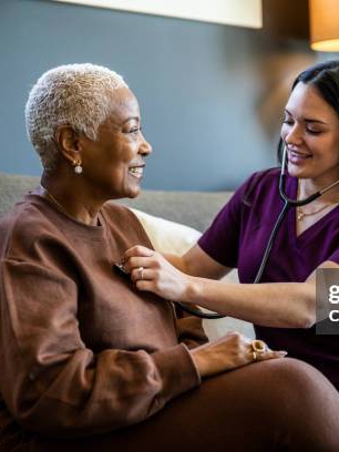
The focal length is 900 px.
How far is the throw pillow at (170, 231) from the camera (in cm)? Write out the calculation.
Endpoints: (130, 210), (201, 233)
Real size ≈ 17.1 cm
Size in the image = sqrt((201 - 130)^2 + (233 - 210)^2) = 75 px
Depth = focal length * real size / size in the image = 900 * 17.1 / 75 = 205.2 cm
